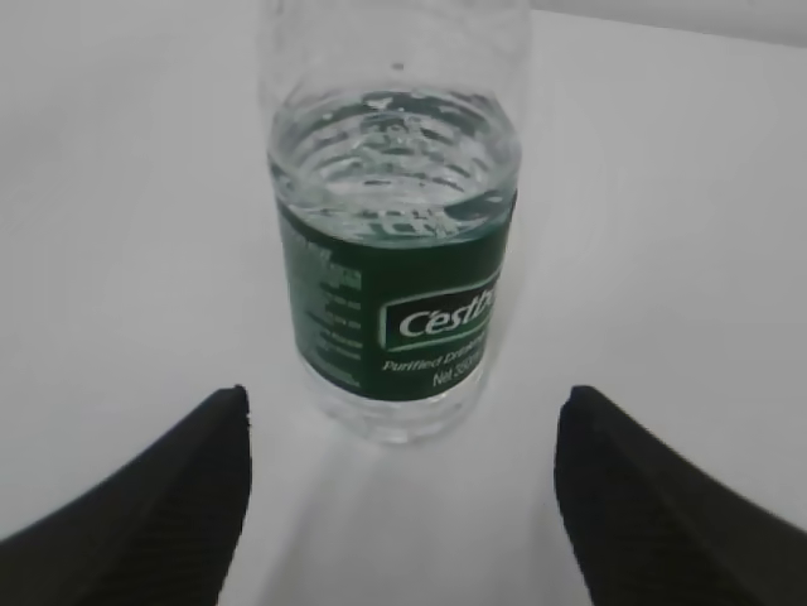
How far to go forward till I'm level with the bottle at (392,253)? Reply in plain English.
The bottle at (392,253) is 0.9 in ahead.
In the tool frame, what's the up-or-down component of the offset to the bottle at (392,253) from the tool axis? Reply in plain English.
I'd say 0.9 in up.
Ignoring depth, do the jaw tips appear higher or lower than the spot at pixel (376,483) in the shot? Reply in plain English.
The jaw tips are higher in the shot.
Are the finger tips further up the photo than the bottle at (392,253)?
No.
